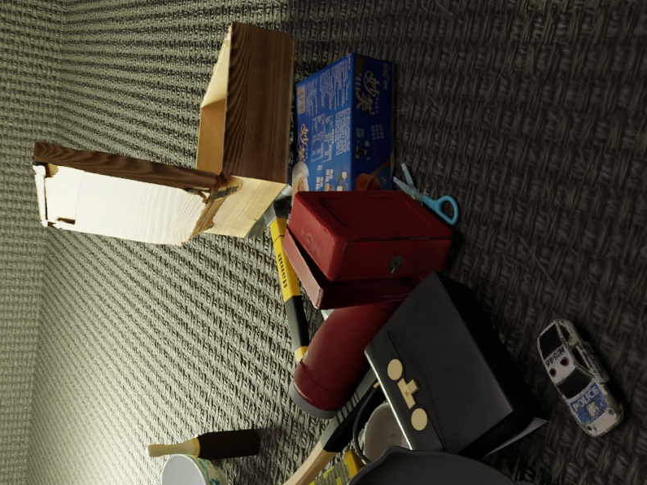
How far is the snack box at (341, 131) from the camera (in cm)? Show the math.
Opposite edges: (348, 53), (347, 191)
True size across the line of sight: about 18.3 cm
Size in the image = sqrt((348 - 347)^2 + (191 - 53)^2) = 138 px
Focal length: about 750 px
Depth = focal length * true size / size in the image = 750 * 18.3 / 138 = 99.5 cm
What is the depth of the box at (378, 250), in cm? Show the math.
Opposite edges: (283, 247), (451, 247)
True size across the line of sight: about 19.1 cm
Size in the image = 451 - 283 = 168 px
Depth = focal length * true size / size in the image = 750 * 19.1 / 168 = 85.3 cm
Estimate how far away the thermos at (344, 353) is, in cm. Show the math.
Opposite edges: (380, 303), (314, 417)
True size across the line of sight: about 16.6 cm
Size in the image = sqrt((380 - 314)^2 + (417 - 303)^2) = 132 px
Depth = focal length * true size / size in the image = 750 * 16.6 / 132 = 94.3 cm
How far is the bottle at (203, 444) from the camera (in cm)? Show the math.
Opposite edges: (147, 451), (260, 442)
True size across the line of sight: about 18.3 cm
Size in the image = sqrt((260 - 147)^2 + (451 - 442)^2) = 113 px
Depth = focal length * true size / size in the image = 750 * 18.3 / 113 = 121.5 cm
